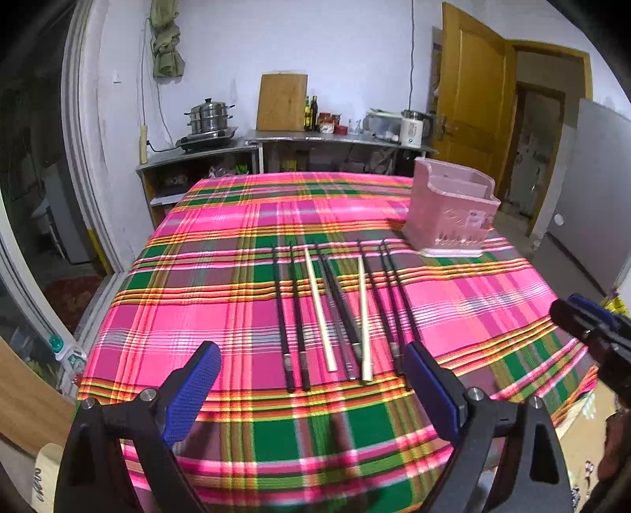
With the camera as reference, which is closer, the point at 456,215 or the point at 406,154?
the point at 456,215

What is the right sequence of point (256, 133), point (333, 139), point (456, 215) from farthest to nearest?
point (256, 133), point (333, 139), point (456, 215)

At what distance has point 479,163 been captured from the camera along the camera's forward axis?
1445 millimetres

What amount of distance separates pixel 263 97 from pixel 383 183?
1.27 m

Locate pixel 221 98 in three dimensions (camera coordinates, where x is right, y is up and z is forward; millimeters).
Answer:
(-638, 1237, 1266)

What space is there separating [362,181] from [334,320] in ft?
1.70

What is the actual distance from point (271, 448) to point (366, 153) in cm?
181.8

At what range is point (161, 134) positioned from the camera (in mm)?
1216

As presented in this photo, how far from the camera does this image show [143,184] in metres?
1.12

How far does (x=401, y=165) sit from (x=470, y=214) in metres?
1.59

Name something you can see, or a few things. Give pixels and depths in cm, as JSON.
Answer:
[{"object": "pink-and-green plaid tablecloth", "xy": [205, 284], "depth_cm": 29.6}]

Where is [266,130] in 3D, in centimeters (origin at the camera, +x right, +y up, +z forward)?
(-32.3, 101.1, 144.2)

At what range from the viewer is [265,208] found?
1.542ft

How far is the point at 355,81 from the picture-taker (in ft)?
4.29

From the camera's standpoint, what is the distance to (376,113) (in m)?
1.29

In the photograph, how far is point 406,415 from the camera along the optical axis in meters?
0.18

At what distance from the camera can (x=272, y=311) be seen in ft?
0.88

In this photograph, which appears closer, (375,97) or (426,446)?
(426,446)
